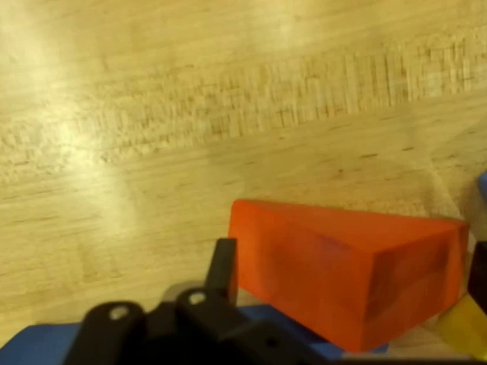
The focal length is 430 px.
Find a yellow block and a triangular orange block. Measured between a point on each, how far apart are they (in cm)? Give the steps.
Yellow block: at (471, 328), depth ~ 17.2 cm
Triangular orange block: at (306, 268), depth ~ 16.1 cm
Gap in the image plane ~ 7.2 cm
Depth gap = 17.2 - 16.1 = 1.1 cm
Distance = sqrt(gap in the image plane**2 + depth gap**2) = sqrt(7.2**2 + 1.1**2) = 7.3 cm
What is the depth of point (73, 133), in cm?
18.6
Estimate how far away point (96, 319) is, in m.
0.10
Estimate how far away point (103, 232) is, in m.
0.20
